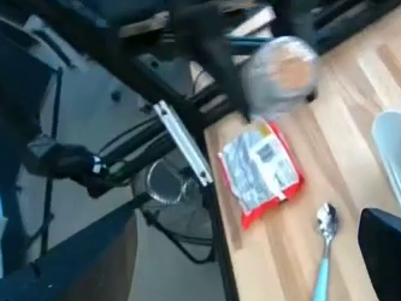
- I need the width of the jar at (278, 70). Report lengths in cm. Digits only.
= 5
